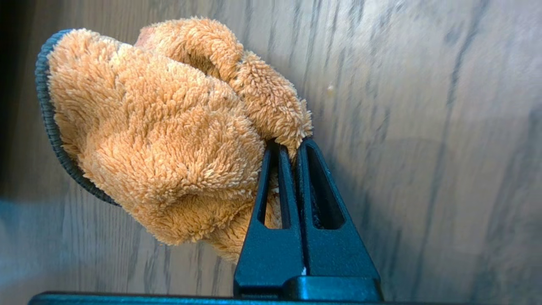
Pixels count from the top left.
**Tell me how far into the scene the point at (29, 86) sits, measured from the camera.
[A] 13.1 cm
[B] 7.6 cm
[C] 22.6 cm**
C

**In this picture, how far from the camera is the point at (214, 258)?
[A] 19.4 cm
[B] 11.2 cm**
A

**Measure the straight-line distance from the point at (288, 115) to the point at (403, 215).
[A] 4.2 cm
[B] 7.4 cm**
B

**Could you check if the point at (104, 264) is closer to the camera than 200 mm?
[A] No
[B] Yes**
A

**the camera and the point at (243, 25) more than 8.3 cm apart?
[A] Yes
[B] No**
A

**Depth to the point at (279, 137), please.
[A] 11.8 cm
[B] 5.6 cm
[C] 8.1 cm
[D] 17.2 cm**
A

